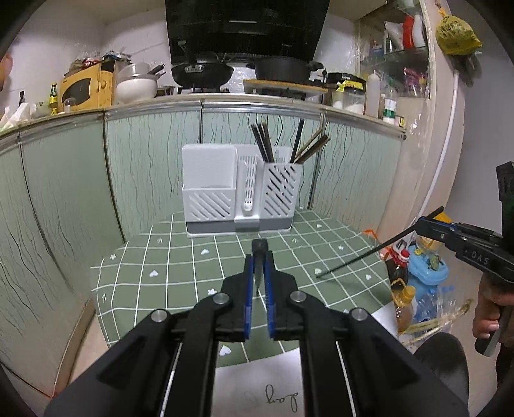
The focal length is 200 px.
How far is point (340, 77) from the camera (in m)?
0.83
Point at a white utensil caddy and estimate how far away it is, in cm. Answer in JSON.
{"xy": [231, 191], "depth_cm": 37.9}
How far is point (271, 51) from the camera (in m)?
0.91
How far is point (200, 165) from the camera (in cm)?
36.2
